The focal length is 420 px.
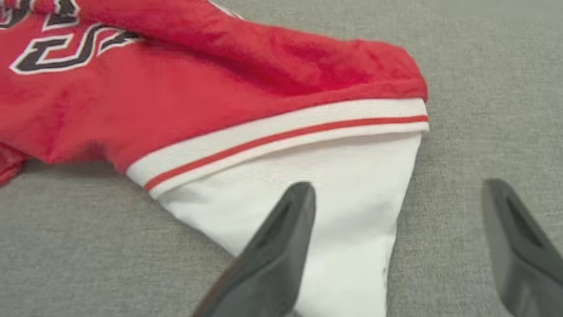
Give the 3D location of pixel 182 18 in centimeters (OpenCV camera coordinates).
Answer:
(-4.7, -6.8, 21.8)

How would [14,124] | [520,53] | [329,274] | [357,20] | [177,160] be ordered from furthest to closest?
[357,20]
[520,53]
[14,124]
[177,160]
[329,274]

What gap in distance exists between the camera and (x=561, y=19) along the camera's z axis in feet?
0.900

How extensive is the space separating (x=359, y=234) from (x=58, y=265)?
131 mm

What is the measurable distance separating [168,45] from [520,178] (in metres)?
0.191

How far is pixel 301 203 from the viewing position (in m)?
0.099

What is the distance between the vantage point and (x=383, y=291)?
15.2cm

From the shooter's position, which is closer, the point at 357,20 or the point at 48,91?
the point at 48,91

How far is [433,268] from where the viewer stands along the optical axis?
16.8 centimetres

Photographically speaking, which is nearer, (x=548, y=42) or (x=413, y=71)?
(x=413, y=71)

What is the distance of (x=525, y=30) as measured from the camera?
0.878 feet

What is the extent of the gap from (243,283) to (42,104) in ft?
0.624

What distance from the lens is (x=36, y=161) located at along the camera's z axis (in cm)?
24.1

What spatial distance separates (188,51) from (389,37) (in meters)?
0.130

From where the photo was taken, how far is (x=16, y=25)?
0.264m

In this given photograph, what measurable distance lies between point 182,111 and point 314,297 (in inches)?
4.05

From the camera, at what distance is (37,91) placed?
0.795 ft

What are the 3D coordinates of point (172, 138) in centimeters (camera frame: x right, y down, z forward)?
(-4.5, -0.9, 19.5)

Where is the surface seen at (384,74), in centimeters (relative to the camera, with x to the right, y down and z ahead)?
(4.9, -4.1, 19.7)

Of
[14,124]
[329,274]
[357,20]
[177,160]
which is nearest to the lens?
[329,274]

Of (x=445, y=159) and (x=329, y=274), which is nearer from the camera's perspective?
(x=329, y=274)

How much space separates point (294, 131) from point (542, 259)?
130 millimetres

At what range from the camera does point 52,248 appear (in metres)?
0.208
